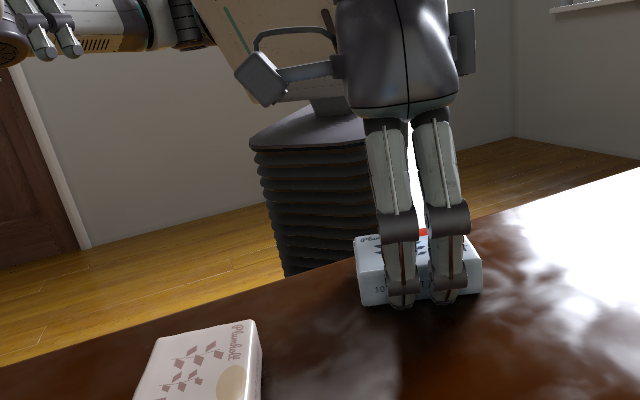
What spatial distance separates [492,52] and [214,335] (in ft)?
10.00

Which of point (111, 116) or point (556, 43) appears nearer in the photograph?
point (111, 116)

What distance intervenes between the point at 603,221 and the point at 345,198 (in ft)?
1.58

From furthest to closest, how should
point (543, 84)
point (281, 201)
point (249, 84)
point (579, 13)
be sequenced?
point (543, 84), point (579, 13), point (281, 201), point (249, 84)

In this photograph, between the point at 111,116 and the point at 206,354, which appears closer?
the point at 206,354

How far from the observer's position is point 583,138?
249.4cm

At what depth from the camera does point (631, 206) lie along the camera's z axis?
0.31 m

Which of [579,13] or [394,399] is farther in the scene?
[579,13]

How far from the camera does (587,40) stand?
7.586ft

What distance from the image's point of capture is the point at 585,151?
2475 millimetres

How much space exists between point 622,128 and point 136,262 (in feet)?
8.74

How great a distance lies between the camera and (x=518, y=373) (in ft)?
0.60

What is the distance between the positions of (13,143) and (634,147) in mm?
3238

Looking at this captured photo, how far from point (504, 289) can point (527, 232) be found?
3.07 inches

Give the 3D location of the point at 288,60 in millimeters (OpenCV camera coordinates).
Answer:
(-58, -257, 758)

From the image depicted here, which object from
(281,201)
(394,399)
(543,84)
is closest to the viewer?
(394,399)

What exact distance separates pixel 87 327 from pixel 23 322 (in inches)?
13.38

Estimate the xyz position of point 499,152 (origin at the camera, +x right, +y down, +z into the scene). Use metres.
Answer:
(1.191, -0.315, 2.731)

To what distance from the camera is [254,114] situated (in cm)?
240.3

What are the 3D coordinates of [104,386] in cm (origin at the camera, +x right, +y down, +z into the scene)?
(-11.5, 9.9, 22.0)

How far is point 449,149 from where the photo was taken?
7.50 inches

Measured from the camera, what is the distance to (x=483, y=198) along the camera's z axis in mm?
2069

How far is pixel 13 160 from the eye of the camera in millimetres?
2099
